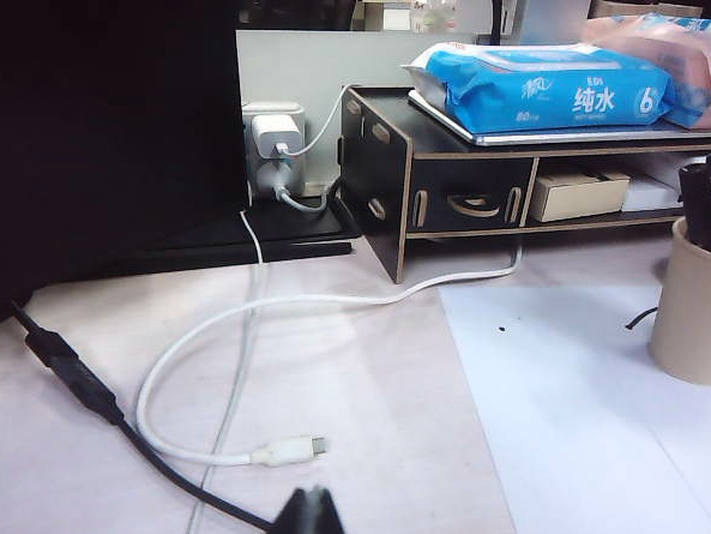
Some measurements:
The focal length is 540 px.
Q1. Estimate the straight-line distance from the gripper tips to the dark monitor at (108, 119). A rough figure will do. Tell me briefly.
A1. Close to 312 mm.

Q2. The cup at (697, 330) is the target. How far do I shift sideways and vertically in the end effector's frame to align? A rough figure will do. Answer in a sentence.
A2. It's 215 mm right and 111 mm down in the gripper's frame.

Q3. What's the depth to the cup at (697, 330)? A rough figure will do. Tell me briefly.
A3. 345 mm or so.

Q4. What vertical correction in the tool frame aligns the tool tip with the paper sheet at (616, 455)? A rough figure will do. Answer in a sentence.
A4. The gripper should go 149 mm down.

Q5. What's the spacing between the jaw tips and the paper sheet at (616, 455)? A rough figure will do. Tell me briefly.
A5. Something like 262 mm.

